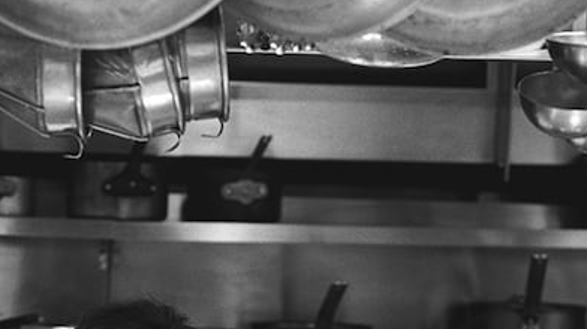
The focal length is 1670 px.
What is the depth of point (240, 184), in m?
3.92
